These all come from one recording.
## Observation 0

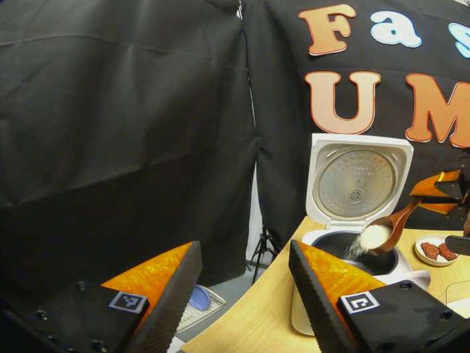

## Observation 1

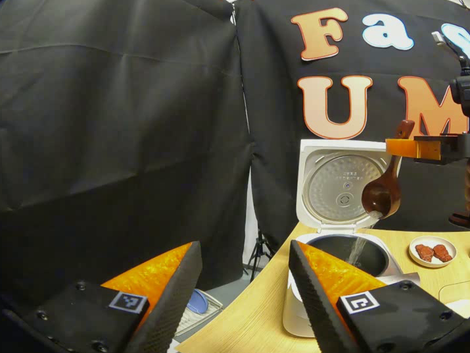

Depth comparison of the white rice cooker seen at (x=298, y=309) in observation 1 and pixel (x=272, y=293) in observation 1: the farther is pixel (x=272, y=293) in observation 1.
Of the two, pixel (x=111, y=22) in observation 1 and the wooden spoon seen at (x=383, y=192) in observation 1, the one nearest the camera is the wooden spoon seen at (x=383, y=192) in observation 1.
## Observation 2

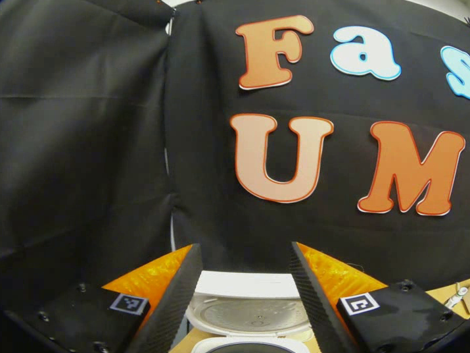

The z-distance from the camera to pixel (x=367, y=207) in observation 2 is five hundred fifty-five millimetres.
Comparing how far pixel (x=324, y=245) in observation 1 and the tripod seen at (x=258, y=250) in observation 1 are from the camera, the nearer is pixel (x=324, y=245) in observation 1.
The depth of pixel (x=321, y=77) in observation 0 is seven hundred ninety-one millimetres.
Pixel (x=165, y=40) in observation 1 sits five hundred eighty-one millimetres from the camera.
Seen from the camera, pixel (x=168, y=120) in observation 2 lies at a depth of eight hundred one millimetres.
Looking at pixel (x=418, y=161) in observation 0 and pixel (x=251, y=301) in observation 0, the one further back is pixel (x=418, y=161) in observation 0.
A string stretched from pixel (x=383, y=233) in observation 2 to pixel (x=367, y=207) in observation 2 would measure one hundred twenty-eight millimetres.
